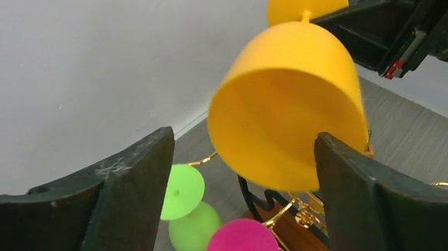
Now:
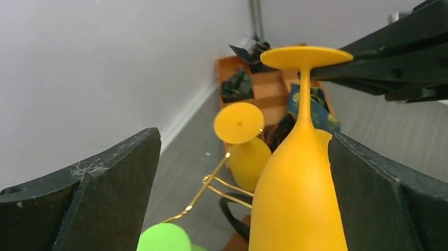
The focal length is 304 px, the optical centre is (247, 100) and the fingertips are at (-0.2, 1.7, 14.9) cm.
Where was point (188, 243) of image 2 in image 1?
[202, 185]
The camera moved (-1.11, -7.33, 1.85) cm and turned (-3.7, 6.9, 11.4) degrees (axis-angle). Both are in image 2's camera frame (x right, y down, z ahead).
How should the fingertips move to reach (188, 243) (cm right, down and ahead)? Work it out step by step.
Same point in image 1: (202, 185)
Lens distortion: small
Without the rotation = (202, 185) rotated by (3.7, -6.9, -11.4) degrees = (181, 177)
Shift in y = 177 - 243 = -66 px
Pixels from centre = 177 - 100 = 77 px
Depth = (focal length * move down - pixels from centre * move ahead) / shift = (304 * (-7.33) - 77 * 1.85) / (-66) = (-2228.32 - 142.45) / (-66) = -2370.77 / (-66) = 35.9 cm
Right of the camera ≈ -7.1 cm
Down from the camera ≈ 17.1 cm
From the fingertips = (right, down, depth) - fingertips = (-7.1, 17.1, 35.9) - (-0.2, 1.7, 14.9) = (-6.9, 15.4, 21.0) cm
If I closed now, would that point be between the fingertips? no
